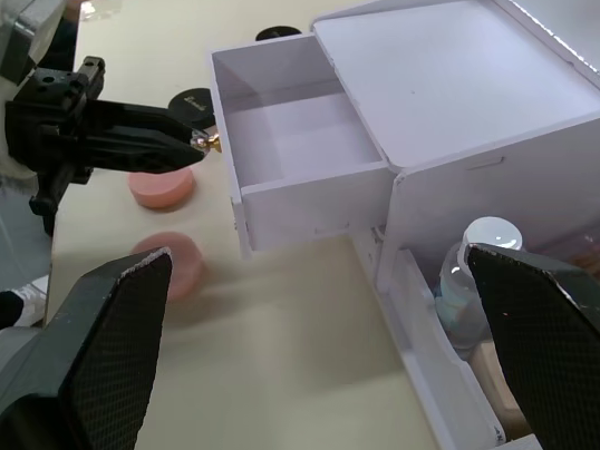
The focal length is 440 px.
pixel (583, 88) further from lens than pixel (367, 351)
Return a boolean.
False

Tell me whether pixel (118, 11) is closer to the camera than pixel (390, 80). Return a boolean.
False

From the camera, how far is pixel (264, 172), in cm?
I'd estimate 27.7cm.

